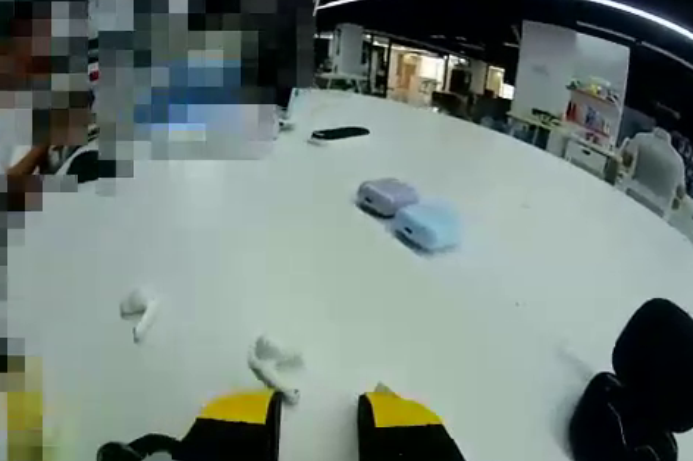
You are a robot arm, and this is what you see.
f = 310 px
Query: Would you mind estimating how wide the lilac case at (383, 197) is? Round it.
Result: 2 in
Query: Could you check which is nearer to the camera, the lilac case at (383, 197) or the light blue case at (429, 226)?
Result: The light blue case
